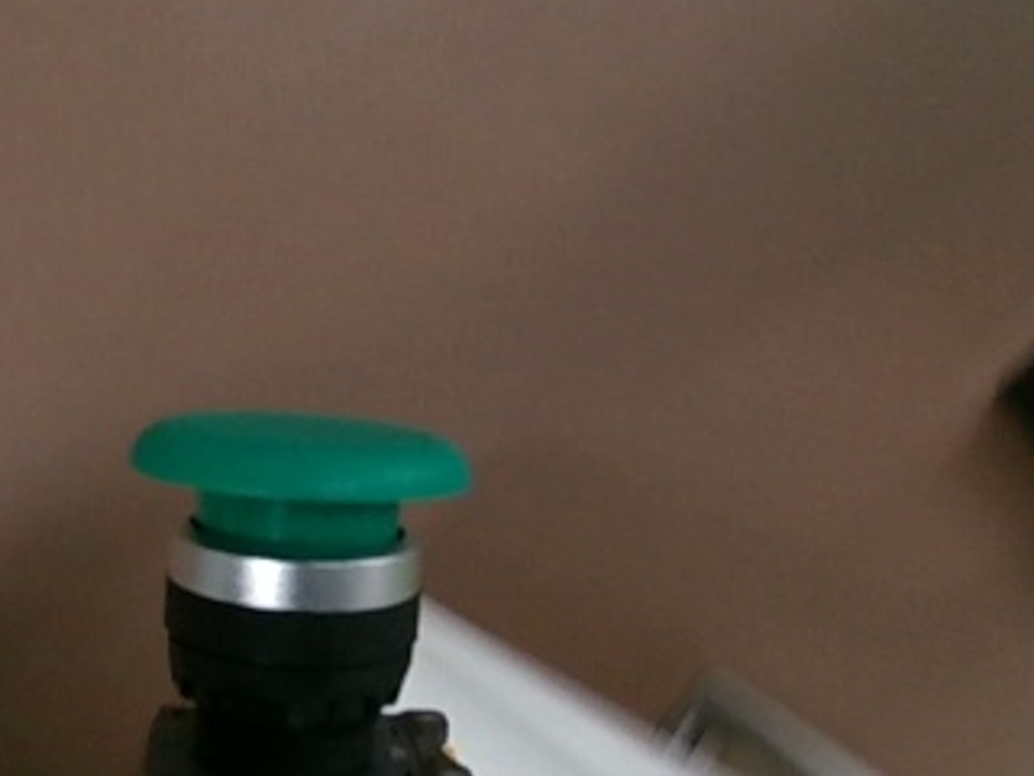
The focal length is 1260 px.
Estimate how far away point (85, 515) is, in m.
0.394
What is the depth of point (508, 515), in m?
0.411
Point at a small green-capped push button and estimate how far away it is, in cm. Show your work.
Position in the image: (298, 486)
Endpoints: (151, 477), (451, 497)
Apparent size = √((451 − 151)² + (497 − 477)²) = 301 px
True size ≈ 3.4 cm
Distance = focal length × true size ÷ apparent size = 1260 × 3.4 ÷ 301 = 14.2 cm
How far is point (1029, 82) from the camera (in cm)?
40.2
